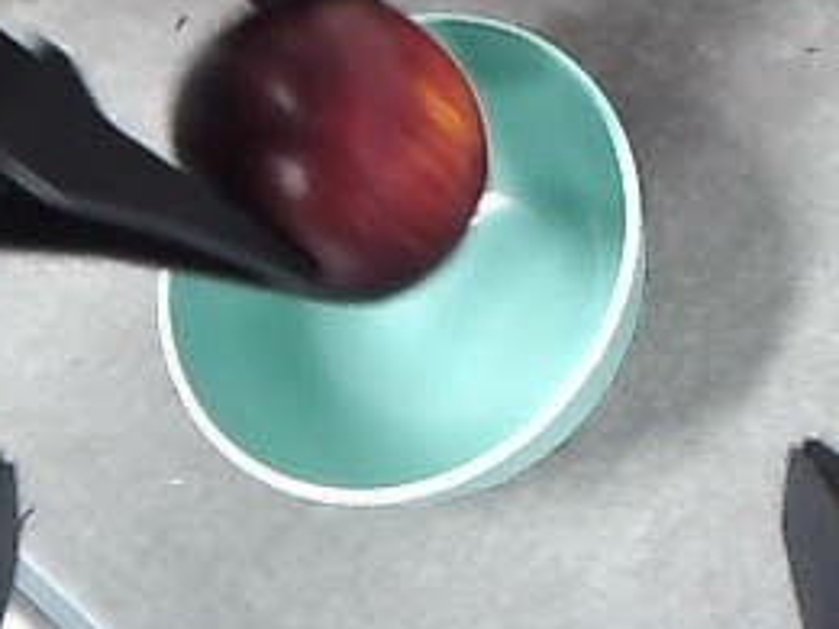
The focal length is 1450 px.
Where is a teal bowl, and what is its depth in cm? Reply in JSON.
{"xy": [427, 391], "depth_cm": 36.5}
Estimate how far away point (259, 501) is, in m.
0.380
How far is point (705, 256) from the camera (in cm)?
36.0
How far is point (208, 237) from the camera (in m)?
0.240
